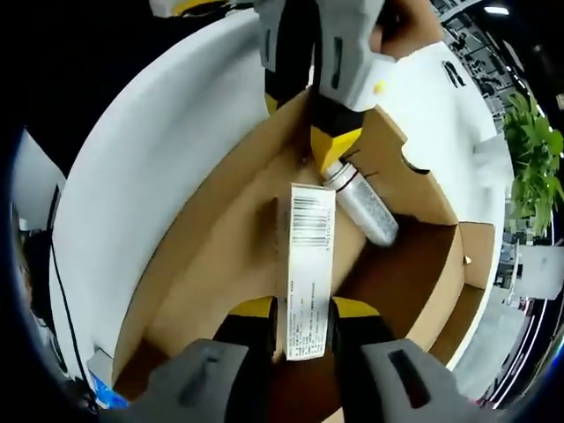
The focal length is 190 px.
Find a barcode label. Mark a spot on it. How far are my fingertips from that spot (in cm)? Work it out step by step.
Where the fingertips would meet: pixel (310, 290), depth ≈ 12.8 cm
Barcode label: pixel (309, 222), depth ≈ 10.5 cm
Ahead = object depth − fingertip depth = 10.5 − 12.8 = -2.3 cm
Right of the fingertips ≈ -0.3 cm
Down from the fingertips ≈ -5.1 cm
Distance = √(ahead² + right² + down²) = √((-2.3)² + (-0.3)² + (-5.1)²) = 5.6 cm
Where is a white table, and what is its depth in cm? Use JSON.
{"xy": [141, 185], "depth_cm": 13.1}
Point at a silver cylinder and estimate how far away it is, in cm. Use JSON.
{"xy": [363, 209], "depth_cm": 15.9}
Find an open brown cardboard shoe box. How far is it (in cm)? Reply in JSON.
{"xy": [211, 264], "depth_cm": 14.8}
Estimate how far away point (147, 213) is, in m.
0.13
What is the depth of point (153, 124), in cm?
13.4
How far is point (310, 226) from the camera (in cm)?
10.5
